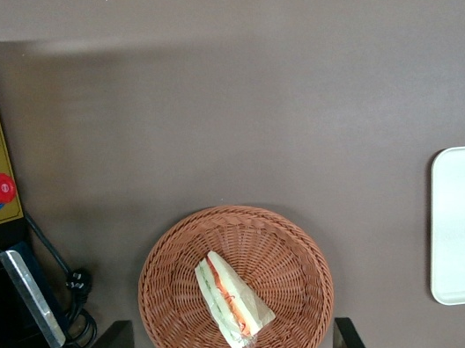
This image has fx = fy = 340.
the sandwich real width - 3 inches
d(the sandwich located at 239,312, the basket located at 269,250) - 5 inches
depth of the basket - 21 inches
